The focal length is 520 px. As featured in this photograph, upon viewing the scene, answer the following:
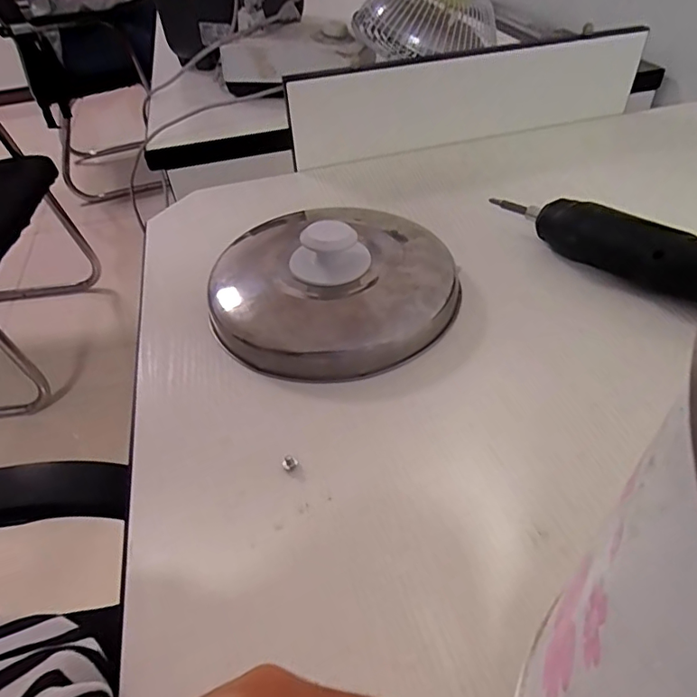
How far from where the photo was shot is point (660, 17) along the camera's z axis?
860mm

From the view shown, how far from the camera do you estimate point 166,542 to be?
257 mm

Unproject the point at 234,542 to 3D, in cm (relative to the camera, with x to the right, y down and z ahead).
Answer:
(-5.6, 9.5, 25.4)

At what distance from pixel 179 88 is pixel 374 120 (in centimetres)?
39.4

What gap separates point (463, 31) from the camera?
0.650 metres

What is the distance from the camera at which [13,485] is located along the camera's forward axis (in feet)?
1.276

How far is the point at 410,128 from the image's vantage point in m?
0.561

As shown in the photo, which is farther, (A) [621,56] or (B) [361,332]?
(A) [621,56]

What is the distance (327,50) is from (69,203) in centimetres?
182.0

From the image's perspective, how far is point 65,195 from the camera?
6.877 ft

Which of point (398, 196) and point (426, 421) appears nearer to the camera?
point (426, 421)

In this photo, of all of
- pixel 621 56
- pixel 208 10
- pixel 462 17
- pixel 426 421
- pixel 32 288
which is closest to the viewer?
pixel 426 421

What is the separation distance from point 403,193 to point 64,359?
1.364 metres

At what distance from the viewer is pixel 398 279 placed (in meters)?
0.348

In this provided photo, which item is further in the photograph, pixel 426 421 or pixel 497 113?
pixel 497 113

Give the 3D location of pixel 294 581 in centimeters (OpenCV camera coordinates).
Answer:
(-2.5, 11.0, 24.5)

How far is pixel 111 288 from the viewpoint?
1.796 metres

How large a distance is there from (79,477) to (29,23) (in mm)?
2096

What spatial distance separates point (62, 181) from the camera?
207.6 cm

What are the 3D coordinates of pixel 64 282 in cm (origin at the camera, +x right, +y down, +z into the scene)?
(-97.9, -22.9, 178.1)

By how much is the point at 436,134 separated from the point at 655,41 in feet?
1.967

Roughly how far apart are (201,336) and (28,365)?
3.360 feet

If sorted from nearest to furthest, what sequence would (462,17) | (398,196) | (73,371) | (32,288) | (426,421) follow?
(426,421), (398,196), (462,17), (73,371), (32,288)
